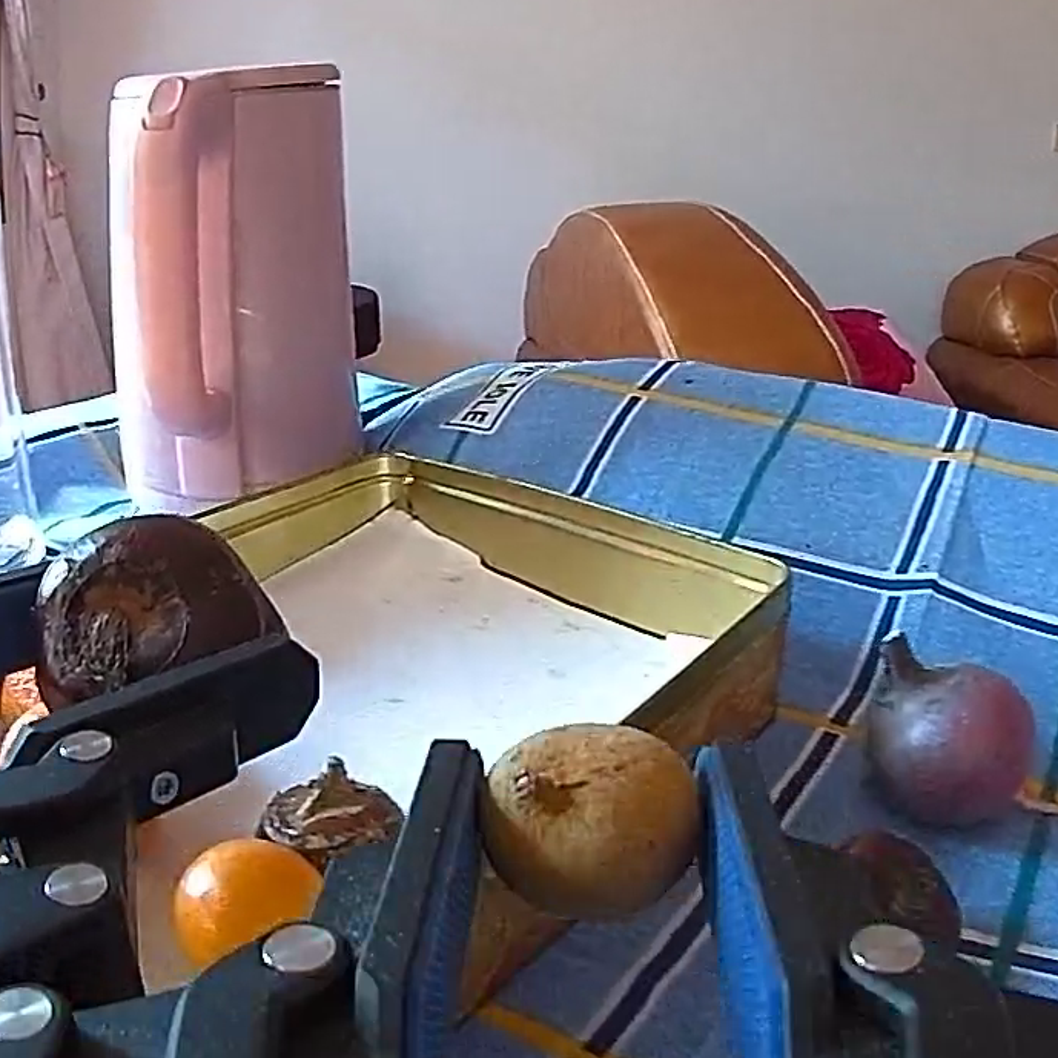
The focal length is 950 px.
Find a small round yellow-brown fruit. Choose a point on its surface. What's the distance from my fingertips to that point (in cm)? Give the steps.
Where the fingertips would meet: pixel (588, 784), depth ≈ 12.9 cm
Small round yellow-brown fruit: pixel (590, 814), depth ≈ 10.4 cm
Forward = object depth - fingertip depth = 10.4 - 12.9 = -2.5 cm
Right of the fingertips ≈ 0.0 cm
Down from the fingertips ≈ -0.3 cm
Total distance = √(forward² + right² + down²) = √((-2.5)² + 0.0² + (-0.3)²) = 2.5 cm
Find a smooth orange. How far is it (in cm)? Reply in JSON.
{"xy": [241, 891], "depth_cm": 18.2}
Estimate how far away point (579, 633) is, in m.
0.350
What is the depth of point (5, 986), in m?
0.071
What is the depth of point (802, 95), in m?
2.366
